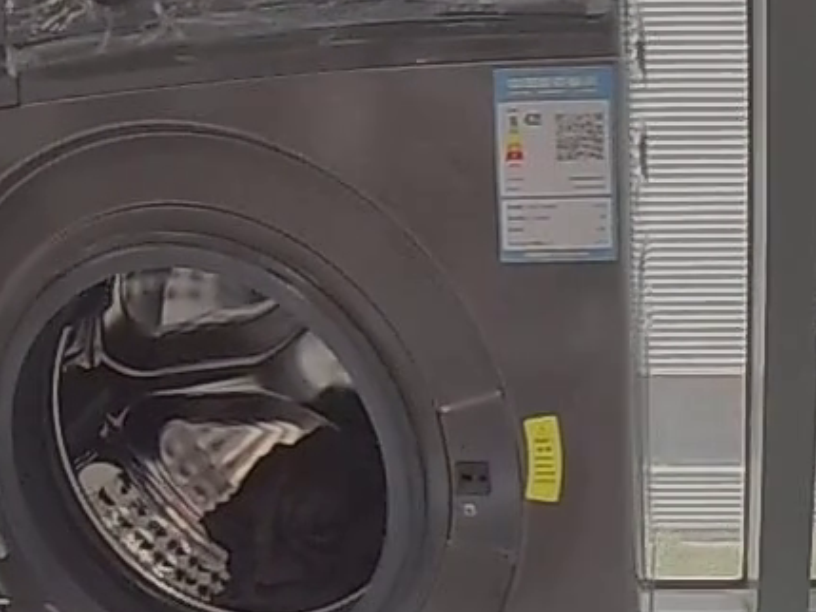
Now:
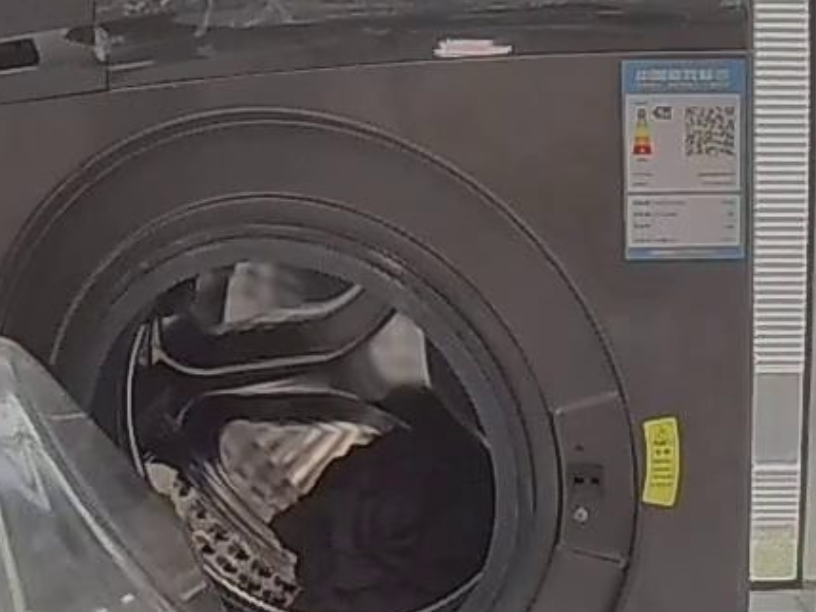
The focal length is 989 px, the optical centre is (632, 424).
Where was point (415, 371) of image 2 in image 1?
[337, 373]
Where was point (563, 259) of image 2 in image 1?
[443, 263]
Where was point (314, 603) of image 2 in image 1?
[238, 597]
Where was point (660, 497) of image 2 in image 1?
[545, 494]
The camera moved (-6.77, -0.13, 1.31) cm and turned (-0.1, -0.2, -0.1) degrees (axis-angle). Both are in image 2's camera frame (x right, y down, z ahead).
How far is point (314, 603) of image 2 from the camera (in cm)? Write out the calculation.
Match in image 1: (238, 597)
Lens distortion: too large to triangulate
Depth ≈ 66.2 cm
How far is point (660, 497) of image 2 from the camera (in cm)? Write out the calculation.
Match in image 1: (545, 494)
Lens distortion: small
Corrected for the turn = (545, 494) rotated by (0.1, 0.2, 0.1) degrees = (548, 492)
Disparity in x = 548 − 660 = -112 px
Pixels from centre = 548 − 632 = -84 px
Depth = (focal length × move right − pixels from centre × move ahead) / disparity = (989 × (-6.77) − (-84) × 1.31) / (-112) = (-6695.53 − (-110.04)) / (-112) = -6585.49 / (-112) = 58.8 cm
